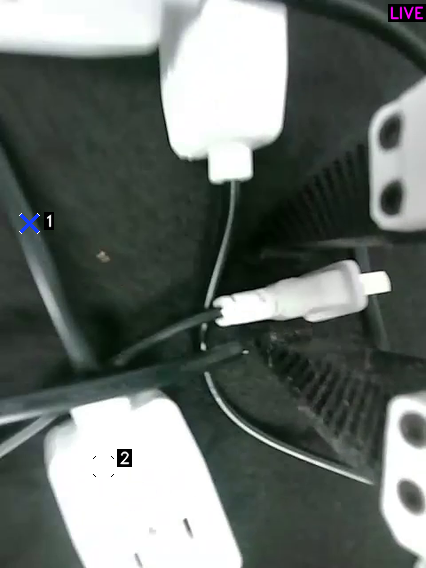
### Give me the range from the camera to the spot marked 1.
Its depth is about 9.5 cm.

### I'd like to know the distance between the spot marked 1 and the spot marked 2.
Roughly 5.7 cm.

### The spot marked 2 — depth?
8.5 cm or so.

